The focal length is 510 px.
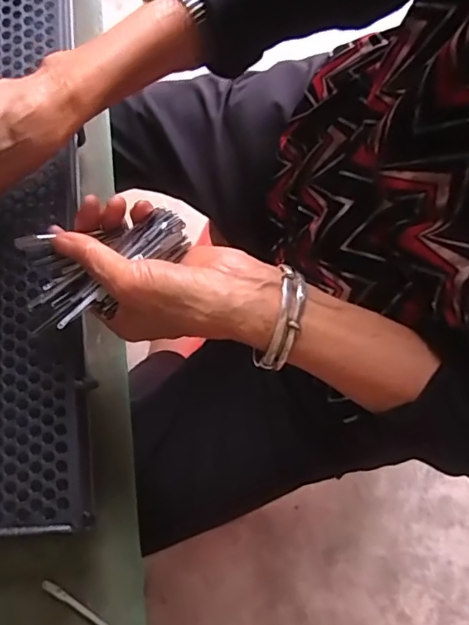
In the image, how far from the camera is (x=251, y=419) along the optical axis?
46.3cm

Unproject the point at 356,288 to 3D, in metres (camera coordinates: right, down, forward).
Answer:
(0.083, -0.020, 0.386)

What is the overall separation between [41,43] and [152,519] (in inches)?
16.17

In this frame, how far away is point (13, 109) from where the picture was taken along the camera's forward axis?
276 millimetres

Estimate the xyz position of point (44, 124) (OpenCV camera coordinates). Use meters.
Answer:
(-0.116, -0.115, 0.289)

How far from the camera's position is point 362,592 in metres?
1.00

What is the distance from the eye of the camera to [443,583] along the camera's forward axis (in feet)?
3.38

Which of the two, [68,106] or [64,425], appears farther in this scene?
[64,425]

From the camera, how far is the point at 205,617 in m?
0.96

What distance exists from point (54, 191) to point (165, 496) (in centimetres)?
28.2

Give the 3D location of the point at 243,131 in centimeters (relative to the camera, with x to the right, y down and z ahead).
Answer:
(0.4, -17.9, 49.7)

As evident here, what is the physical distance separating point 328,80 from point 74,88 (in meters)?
0.24

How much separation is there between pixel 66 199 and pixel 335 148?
202 millimetres

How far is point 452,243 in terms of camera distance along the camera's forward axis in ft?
0.94

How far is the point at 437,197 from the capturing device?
294mm

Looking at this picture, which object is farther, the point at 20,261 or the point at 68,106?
the point at 20,261

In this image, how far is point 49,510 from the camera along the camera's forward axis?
331 millimetres

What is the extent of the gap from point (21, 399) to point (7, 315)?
0.06 m

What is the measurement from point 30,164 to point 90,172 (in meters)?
0.13

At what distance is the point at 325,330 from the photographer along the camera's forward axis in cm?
29.8
